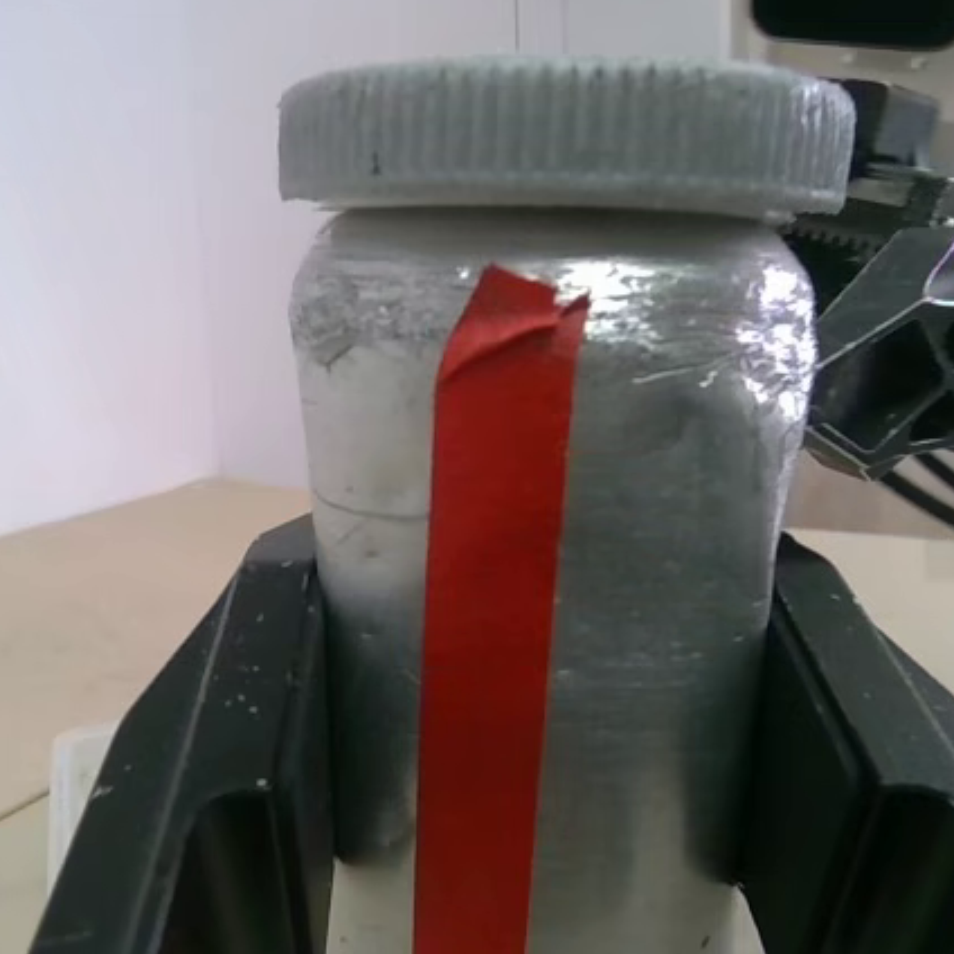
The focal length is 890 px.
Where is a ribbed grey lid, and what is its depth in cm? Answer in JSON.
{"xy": [561, 136], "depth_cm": 6.0}
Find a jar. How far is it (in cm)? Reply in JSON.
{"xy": [543, 599], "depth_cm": 6.4}
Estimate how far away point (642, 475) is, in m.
0.063
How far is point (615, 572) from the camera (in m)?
0.064
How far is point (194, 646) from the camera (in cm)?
7.1
